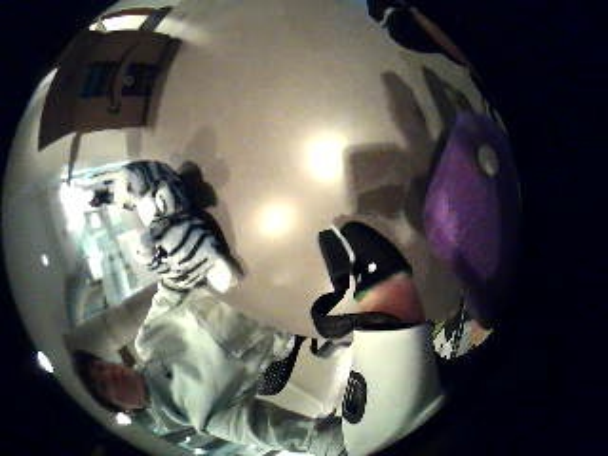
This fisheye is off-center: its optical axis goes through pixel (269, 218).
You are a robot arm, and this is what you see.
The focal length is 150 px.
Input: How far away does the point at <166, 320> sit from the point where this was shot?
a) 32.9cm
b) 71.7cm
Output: a)
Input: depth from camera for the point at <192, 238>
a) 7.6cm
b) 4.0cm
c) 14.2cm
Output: c)
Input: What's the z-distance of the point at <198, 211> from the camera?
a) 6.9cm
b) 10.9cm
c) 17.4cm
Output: c)
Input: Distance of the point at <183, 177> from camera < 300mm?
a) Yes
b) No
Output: a)
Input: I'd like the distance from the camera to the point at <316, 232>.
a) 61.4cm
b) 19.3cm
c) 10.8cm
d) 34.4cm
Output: c)
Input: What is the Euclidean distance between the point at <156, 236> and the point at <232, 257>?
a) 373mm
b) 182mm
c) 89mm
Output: c)
